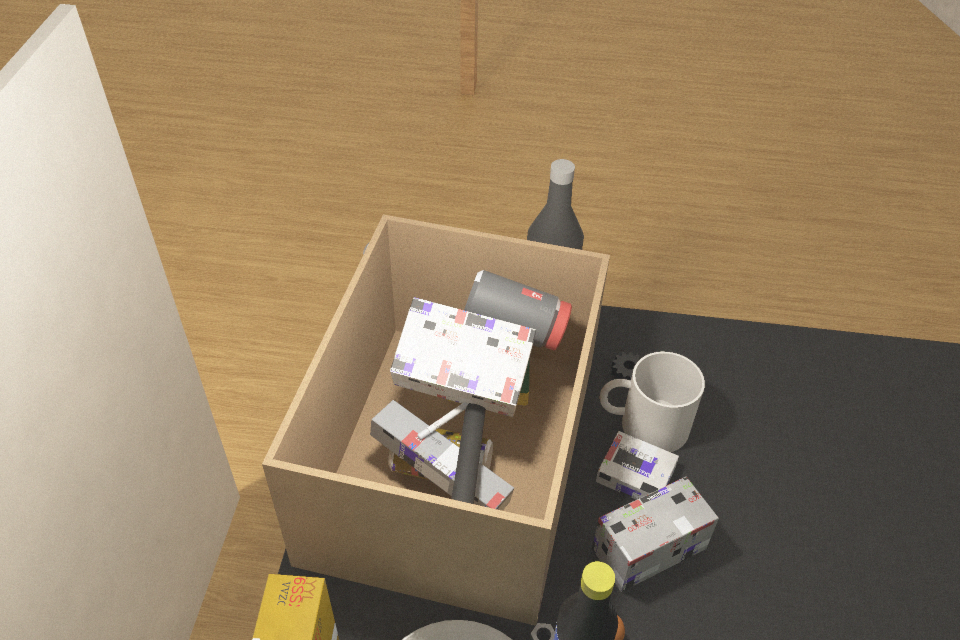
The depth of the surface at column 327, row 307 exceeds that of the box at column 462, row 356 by 1.3 meters.
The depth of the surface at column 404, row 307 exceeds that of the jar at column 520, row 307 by 0.2 meters.
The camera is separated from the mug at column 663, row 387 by 1.2 meters.
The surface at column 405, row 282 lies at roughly 1.3 meters from the camera.
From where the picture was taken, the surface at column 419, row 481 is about 1.2 meters away.
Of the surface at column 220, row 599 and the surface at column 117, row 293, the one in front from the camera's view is the surface at column 117, row 293.
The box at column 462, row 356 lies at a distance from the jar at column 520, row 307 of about 0.1 meters.
